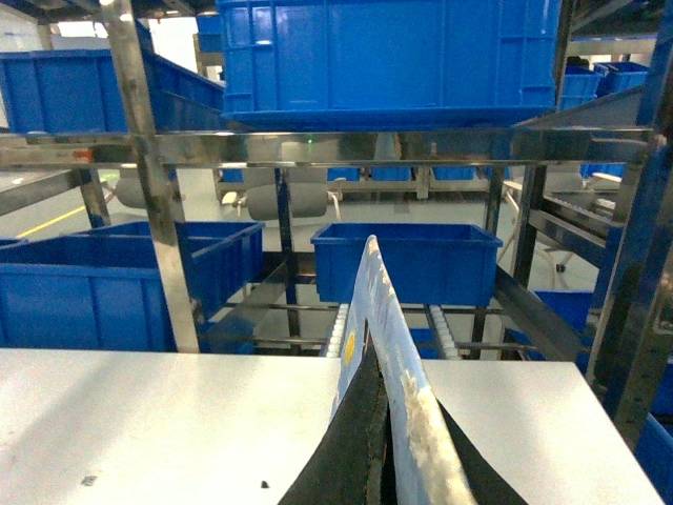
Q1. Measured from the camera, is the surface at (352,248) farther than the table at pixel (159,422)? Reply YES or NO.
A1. YES.

